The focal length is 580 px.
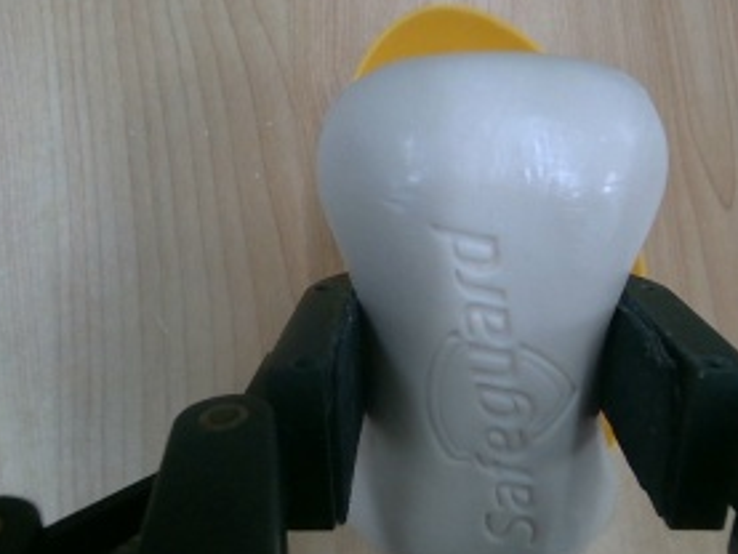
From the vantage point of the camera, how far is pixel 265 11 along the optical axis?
0.209 meters

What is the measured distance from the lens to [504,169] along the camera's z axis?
7.2 centimetres

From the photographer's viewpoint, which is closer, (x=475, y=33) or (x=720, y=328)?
(x=475, y=33)

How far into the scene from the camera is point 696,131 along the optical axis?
205mm

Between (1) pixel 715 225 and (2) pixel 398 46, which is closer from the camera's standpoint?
(2) pixel 398 46

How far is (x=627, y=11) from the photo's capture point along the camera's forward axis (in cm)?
21.0

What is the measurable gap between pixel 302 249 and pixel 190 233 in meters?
0.037

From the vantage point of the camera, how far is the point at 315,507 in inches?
2.88

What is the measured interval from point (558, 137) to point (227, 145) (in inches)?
5.97

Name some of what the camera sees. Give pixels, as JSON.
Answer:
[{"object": "soap", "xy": [491, 371]}]

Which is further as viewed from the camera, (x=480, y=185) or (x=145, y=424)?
(x=145, y=424)

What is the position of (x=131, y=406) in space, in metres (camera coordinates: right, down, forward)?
(-0.075, 0.042, 0.195)

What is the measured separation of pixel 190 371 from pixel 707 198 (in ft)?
0.631

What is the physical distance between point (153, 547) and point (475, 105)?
6.1 cm

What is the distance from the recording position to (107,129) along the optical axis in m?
0.205

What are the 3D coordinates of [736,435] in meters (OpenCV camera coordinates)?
(0.045, 0.020, 0.066)

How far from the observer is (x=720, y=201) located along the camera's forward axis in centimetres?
20.1

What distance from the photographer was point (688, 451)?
67mm
